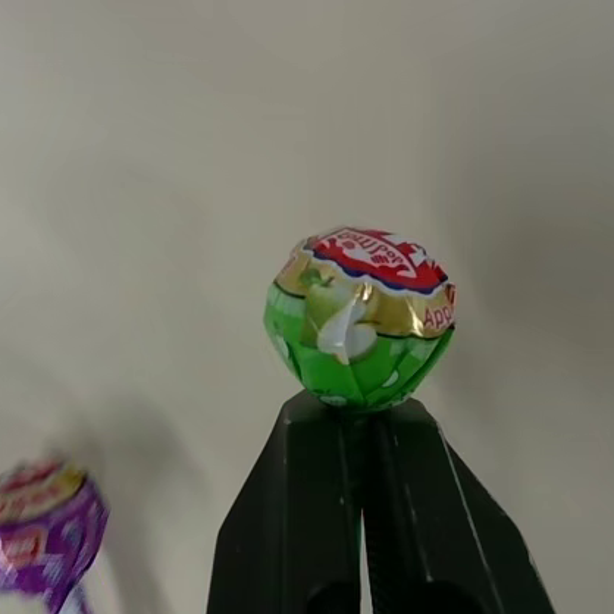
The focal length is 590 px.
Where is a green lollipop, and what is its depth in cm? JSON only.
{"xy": [360, 301], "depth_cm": 7.4}
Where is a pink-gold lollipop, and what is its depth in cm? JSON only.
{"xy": [40, 514], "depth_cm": 14.5}
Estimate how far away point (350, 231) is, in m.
0.082
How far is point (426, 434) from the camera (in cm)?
7.8
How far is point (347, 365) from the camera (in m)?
0.075
